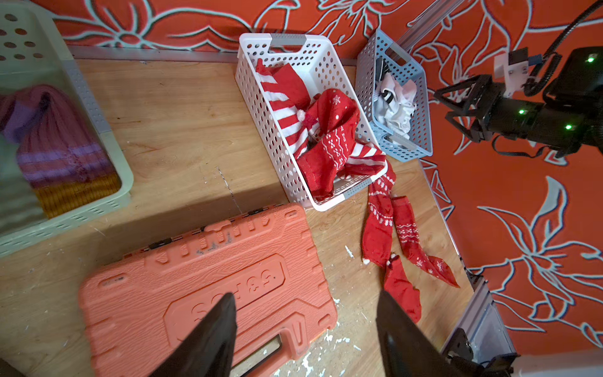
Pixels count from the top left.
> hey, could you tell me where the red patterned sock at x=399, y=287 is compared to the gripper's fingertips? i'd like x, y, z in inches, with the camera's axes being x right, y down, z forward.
[8.1, 6.4, 14.4]
